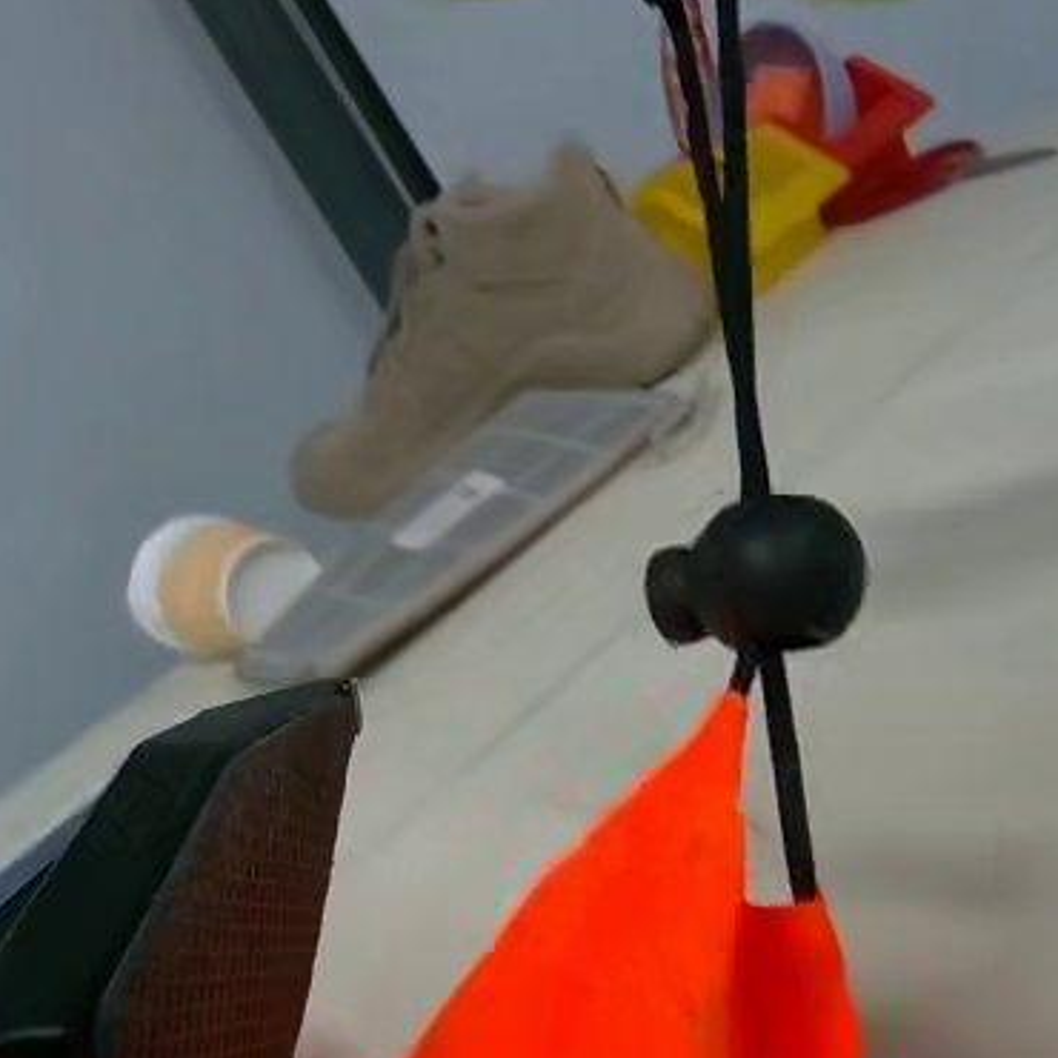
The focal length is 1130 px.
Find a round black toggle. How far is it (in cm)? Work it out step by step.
Location: (776, 573)
Edges: (756, 498), (756, 650)
Span in pixels = 650 - 498 = 152 px
True span ≈ 1.5 cm
Depth = focal length * true span / span in pixels = 1130 * 1.5 / 152 = 11.2 cm
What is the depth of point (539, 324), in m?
0.581
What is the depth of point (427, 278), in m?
0.592
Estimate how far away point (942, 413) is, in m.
0.348
